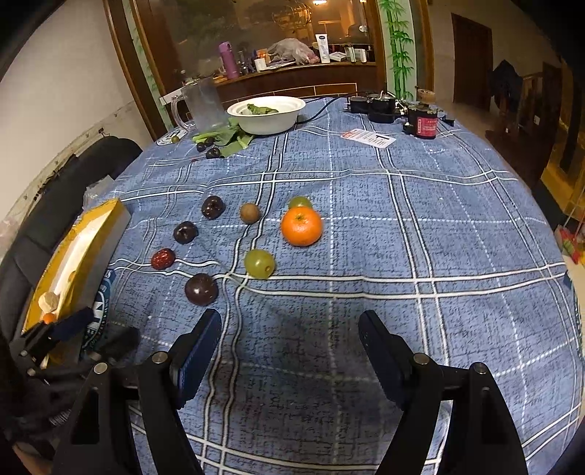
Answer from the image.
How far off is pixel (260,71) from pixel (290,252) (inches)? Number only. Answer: 44
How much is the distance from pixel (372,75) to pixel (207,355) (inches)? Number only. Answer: 46
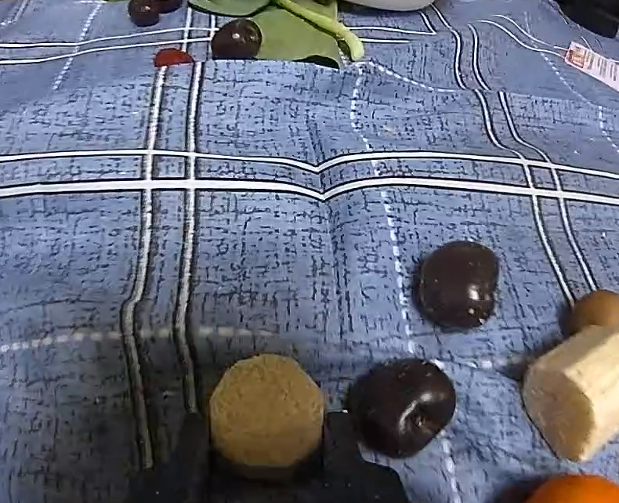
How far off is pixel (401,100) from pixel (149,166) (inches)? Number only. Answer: 5
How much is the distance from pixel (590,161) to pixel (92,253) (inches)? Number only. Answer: 9
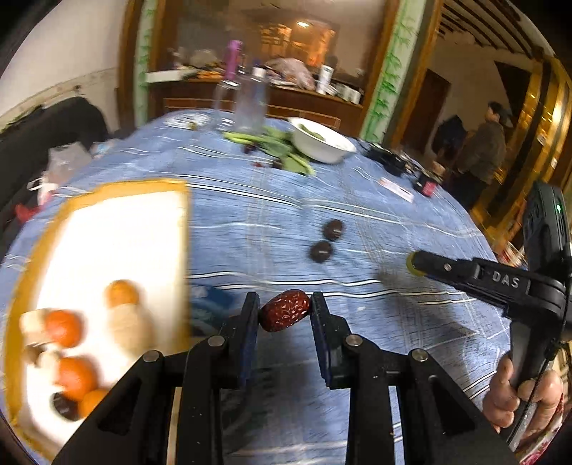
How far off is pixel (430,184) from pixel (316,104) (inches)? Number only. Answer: 31
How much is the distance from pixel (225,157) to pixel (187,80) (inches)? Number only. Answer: 35
